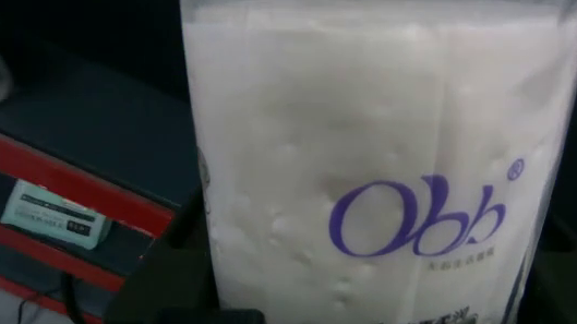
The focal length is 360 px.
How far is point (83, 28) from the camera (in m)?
0.428
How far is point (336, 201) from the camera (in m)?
0.065
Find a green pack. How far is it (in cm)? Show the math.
Position in the image: (40, 212)
Opposite edges: (8, 200), (104, 236)
Size in pixels = √((104 - 8)² + (236 - 200)²) = 103 px
Actual size ≈ 18.2 cm
Distance from the camera = focal length · actual size / size in pixels = 360 · 18.2 / 103 = 63.6 cm
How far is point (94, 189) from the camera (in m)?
0.385
